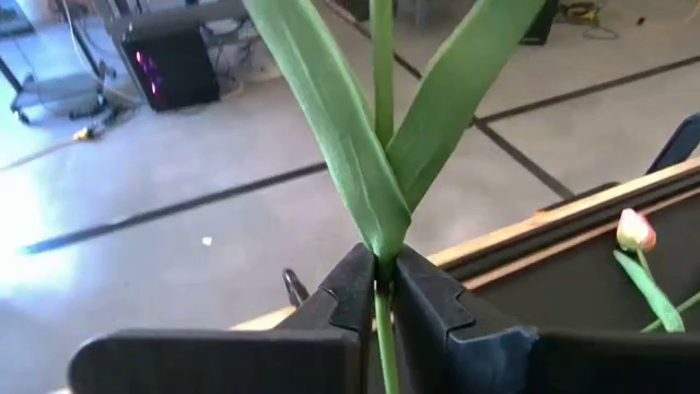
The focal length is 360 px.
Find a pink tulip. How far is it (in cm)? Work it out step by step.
Pixel: (636, 231)
Endpoints: (635, 249), (638, 213)
Apparent size = sqrt((638 - 635)^2 + (249 - 213)^2) = 36 px
Physical size: about 4.0 cm
Distance = focal length * physical size / apparent size = 360 * 4.0 / 36 = 40.0 cm
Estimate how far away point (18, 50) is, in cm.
338.4
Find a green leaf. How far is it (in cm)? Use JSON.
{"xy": [427, 153], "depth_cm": 9.5}
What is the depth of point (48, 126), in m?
2.594
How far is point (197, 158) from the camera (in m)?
2.173
